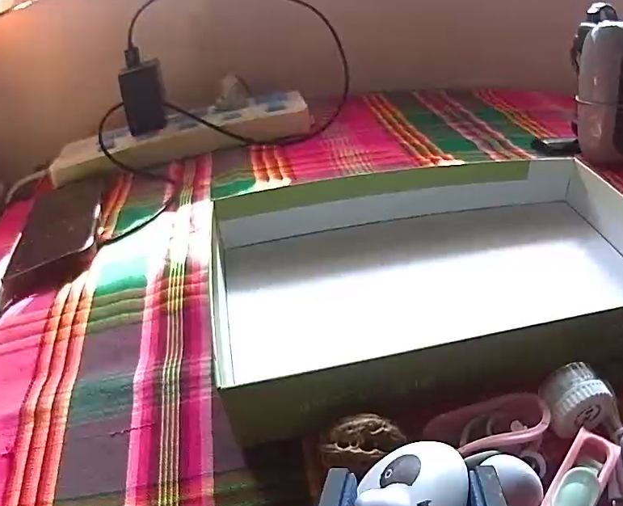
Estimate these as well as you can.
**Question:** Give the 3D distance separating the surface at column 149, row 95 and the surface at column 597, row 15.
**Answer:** About 41.3 cm, straight-line.

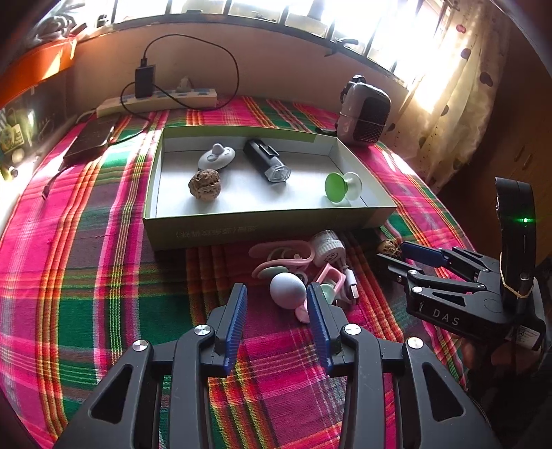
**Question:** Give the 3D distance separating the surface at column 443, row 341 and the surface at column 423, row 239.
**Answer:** About 14.6 cm, straight-line.

